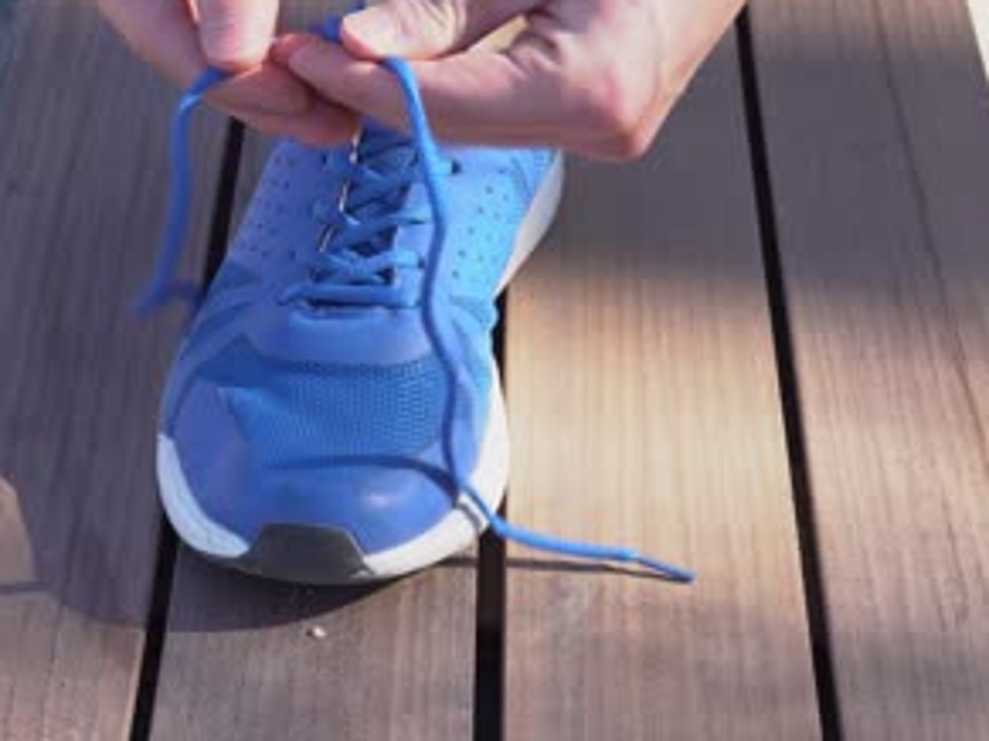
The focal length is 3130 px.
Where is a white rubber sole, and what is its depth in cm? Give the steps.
Position in the image: (440, 531)
Edges: (219, 559), (562, 195)
Size in pixels = sqrt((562 - 219)^2 + (559 - 195)^2) = 500 px
Actual size: about 16.4 cm
Depth = focal length * actual size / size in pixels = 3130 * 16.4 / 500 = 102.7 cm
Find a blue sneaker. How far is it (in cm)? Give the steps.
Position in the image: (351, 362)
Edges: (259, 572), (446, 144)
Size in pixels = sqrt((446 - 259)^2 + (572 - 144)^2) = 467 px
Actual size: about 15.6 cm
Depth = focal length * actual size / size in pixels = 3130 * 15.6 / 467 = 104.6 cm
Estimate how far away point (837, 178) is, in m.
1.173
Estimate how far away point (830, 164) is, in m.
1.179
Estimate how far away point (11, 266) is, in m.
1.139
